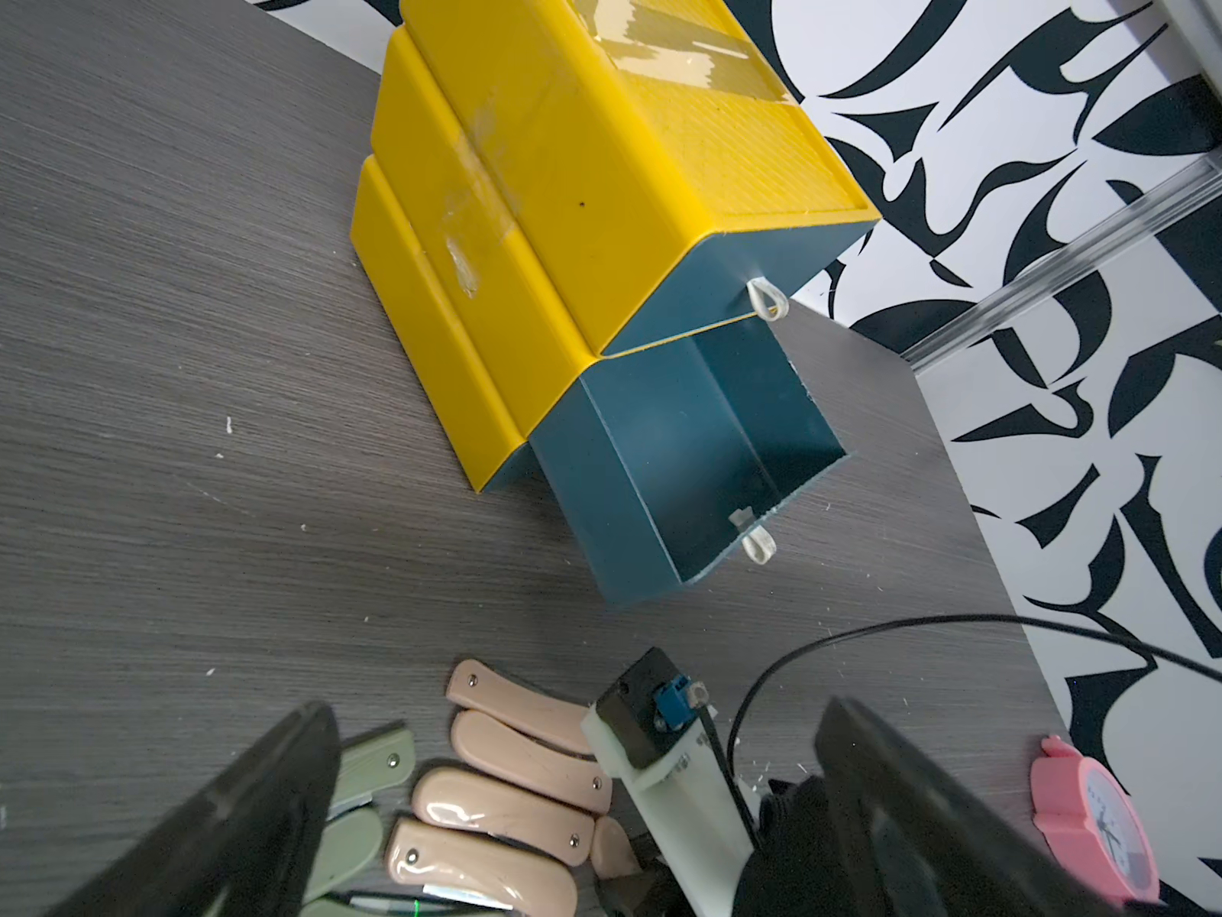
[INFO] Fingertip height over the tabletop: 20.3 centimeters
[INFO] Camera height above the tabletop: 29.7 centimeters
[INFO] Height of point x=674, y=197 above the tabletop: 22.0 centimeters
